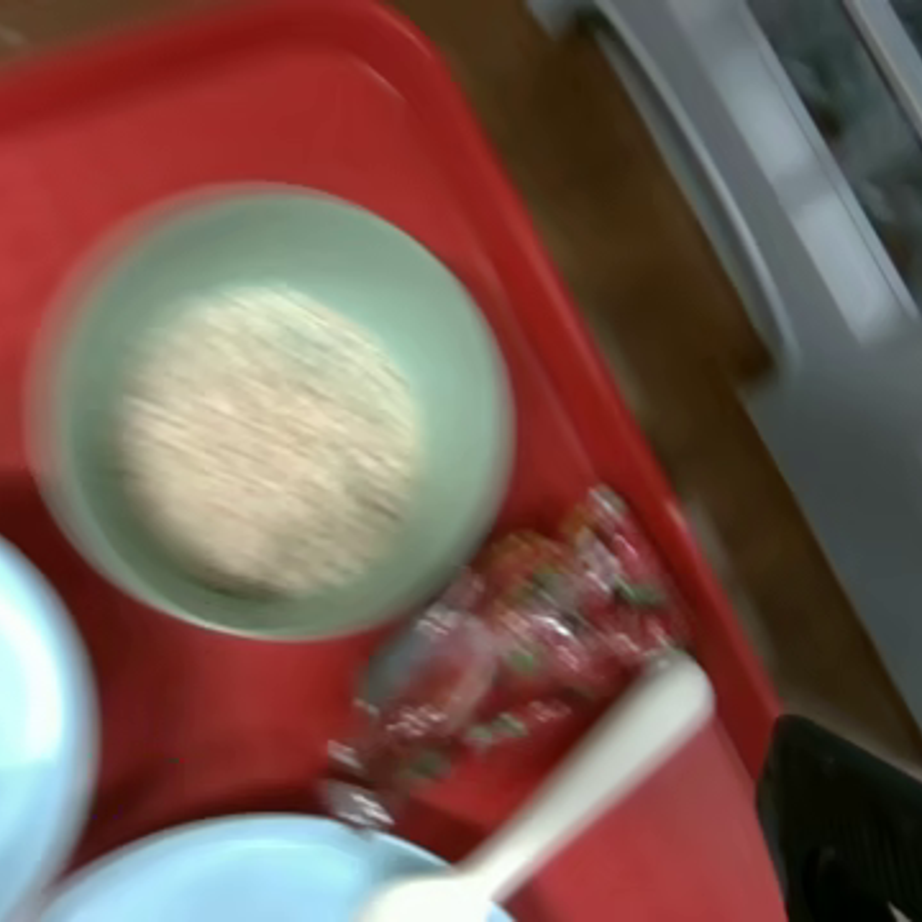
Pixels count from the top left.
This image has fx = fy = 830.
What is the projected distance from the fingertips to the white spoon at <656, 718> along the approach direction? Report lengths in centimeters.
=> About 12.8 centimeters
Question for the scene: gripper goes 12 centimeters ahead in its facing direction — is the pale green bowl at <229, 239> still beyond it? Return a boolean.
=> True
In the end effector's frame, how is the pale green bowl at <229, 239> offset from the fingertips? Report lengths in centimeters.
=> Left: 4.0 centimeters, up: 2.5 centimeters, forward: 17.1 centimeters
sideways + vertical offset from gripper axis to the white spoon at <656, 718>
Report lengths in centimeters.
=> Right: 9.1 centimeters, down: 11.5 centimeters
